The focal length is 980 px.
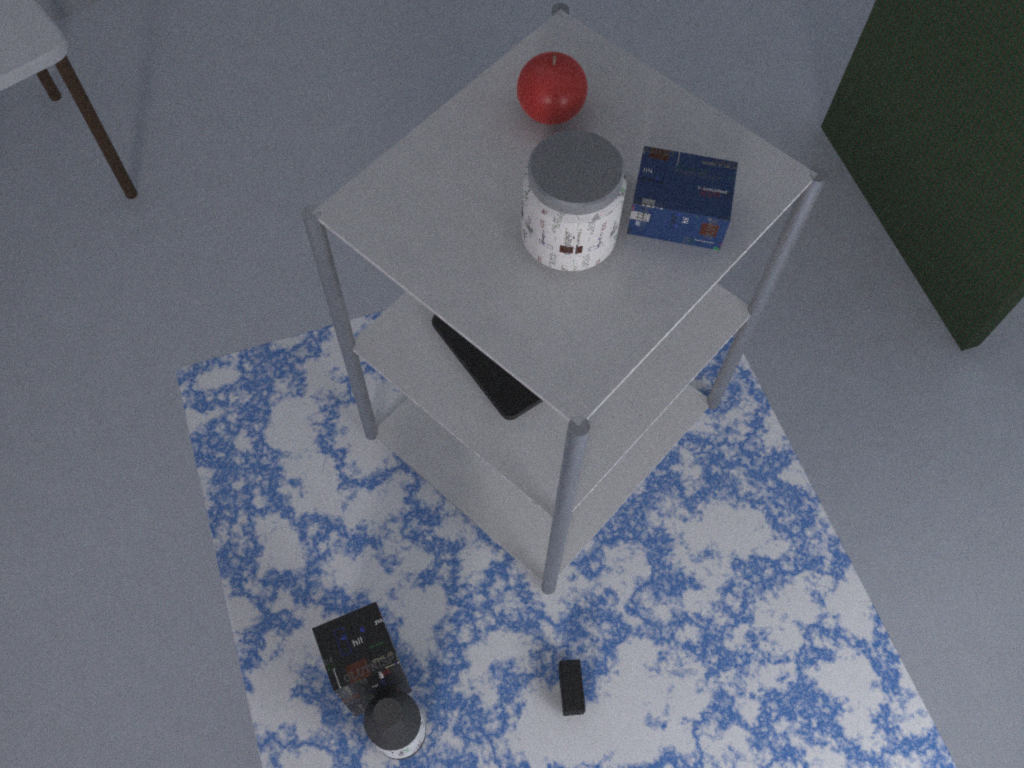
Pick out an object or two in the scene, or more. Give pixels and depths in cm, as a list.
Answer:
- box (360, 657): 102.6 cm
- bottle (395, 724): 102.2 cm

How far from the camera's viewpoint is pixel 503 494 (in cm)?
129.8

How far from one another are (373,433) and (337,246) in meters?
1.005

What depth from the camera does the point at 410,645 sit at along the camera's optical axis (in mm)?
1212

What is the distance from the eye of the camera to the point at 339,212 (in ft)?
2.935

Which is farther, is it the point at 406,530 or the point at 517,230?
the point at 406,530

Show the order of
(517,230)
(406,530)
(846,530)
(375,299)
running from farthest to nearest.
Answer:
(375,299) → (846,530) → (406,530) → (517,230)

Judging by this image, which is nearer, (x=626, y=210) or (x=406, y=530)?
(x=626, y=210)

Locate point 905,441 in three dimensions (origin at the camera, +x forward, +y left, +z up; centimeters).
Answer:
(203.0, -81.8, -12.0)

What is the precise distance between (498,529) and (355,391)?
0.262 metres

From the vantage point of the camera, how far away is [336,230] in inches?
34.86

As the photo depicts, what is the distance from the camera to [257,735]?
3.811 feet

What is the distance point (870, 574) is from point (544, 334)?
4.333 ft

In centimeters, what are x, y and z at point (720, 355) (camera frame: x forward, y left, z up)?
(140.5, -30.0, 4.1)

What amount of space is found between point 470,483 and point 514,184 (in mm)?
509

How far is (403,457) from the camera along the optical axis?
1.320 metres

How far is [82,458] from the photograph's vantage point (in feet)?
6.501

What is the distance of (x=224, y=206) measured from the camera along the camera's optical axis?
2.270m
